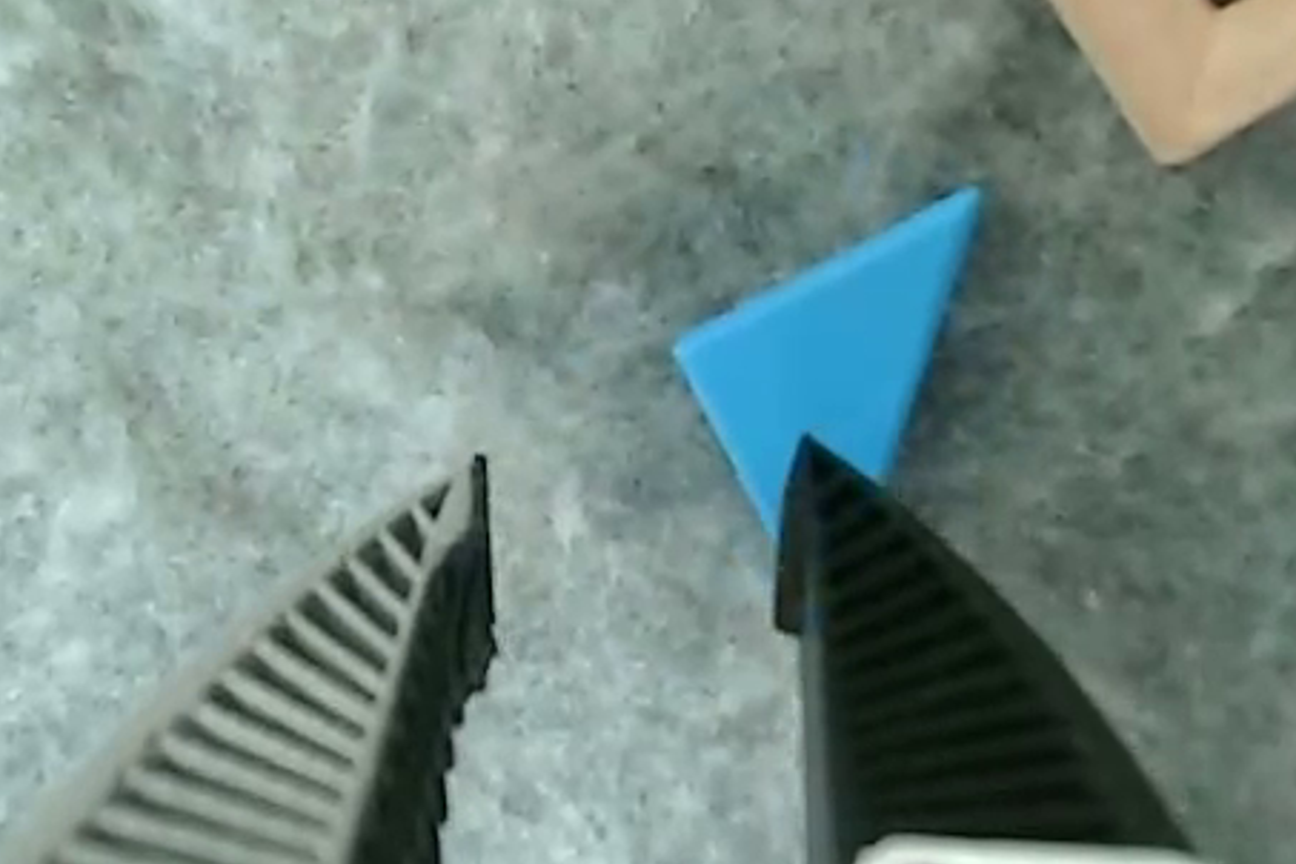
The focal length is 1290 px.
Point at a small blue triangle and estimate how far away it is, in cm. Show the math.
Position in the image: (825, 353)
Edge pixels: (822, 265), (905, 425)
Apparent size = √((905 − 822)² + (425 − 265)²) = 180 px
Real size ≈ 1.8 cm
Depth = focal length × real size ÷ apparent size = 1290 × 1.8 ÷ 180 = 12.9 cm
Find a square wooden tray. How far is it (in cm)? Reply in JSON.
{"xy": [1191, 67], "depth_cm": 12.3}
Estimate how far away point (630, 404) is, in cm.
14.5
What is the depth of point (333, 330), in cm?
15.0
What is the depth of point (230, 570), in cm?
15.6
